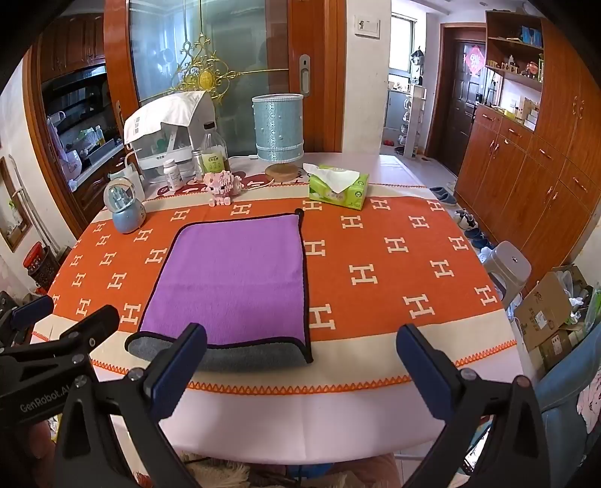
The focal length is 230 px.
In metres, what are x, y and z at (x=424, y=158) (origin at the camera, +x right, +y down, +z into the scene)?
(1.753, -1.419, 2.723)

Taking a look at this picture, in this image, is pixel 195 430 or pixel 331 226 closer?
pixel 195 430

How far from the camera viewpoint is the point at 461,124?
79.87 inches

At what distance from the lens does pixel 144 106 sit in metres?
0.51

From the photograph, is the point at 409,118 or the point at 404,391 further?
the point at 409,118

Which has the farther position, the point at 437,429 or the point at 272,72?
the point at 272,72

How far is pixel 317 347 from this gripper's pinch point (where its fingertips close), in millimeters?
205

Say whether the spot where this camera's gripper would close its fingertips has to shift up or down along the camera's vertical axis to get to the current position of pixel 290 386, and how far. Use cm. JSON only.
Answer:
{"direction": "down", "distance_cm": 13.4}

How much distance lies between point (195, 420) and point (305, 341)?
200 mm

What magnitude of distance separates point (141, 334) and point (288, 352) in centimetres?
23.6

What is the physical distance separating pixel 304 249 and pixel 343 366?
9.20 inches

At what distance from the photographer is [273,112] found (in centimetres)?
48.5

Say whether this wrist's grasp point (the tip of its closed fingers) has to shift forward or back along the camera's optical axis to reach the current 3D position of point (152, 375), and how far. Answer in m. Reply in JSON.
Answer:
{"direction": "back", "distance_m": 0.060}

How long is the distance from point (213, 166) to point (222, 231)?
222 millimetres

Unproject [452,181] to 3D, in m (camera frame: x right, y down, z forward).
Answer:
(1.856, -0.943, 2.260)

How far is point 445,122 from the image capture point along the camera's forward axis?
7.653 feet

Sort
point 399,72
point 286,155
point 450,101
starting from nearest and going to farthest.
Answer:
point 286,155
point 450,101
point 399,72

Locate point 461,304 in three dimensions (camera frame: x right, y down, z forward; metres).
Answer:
(0.295, 0.085, 0.343)

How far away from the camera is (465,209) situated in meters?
1.76

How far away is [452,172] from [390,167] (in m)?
2.56

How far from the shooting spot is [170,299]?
360 mm

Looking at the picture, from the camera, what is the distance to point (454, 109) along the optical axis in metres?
2.06

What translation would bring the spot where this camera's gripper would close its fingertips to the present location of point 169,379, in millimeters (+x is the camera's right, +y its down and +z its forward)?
(-57, 15, -54)

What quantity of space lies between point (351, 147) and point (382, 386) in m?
0.81

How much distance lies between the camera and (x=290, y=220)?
0.49m

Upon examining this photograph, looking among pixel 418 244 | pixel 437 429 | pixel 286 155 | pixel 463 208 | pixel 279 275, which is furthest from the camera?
pixel 463 208

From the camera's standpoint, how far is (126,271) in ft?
1.34
